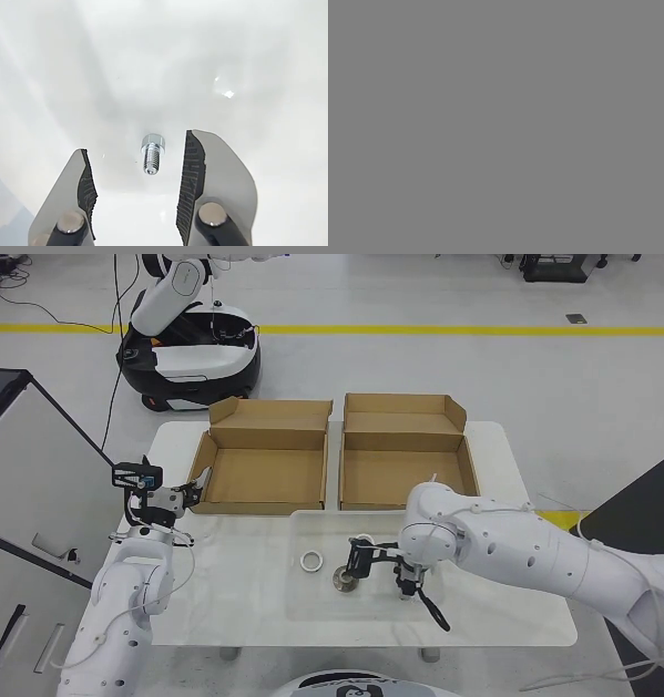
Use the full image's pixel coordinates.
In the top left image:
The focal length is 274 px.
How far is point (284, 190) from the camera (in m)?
0.166
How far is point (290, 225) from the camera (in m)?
0.193
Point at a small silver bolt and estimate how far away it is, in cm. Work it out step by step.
Position in the image: (152, 152)
Opposite edges: (148, 175), (154, 133)
Apparent span = sqrt((154 - 148)^2 + (175 - 133)^2) = 42 px
Actual span ≈ 2.2 cm
Depth = focal length * actual span / apparent span = 274 * 2.2 / 42 = 14.4 cm
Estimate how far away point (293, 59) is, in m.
0.108
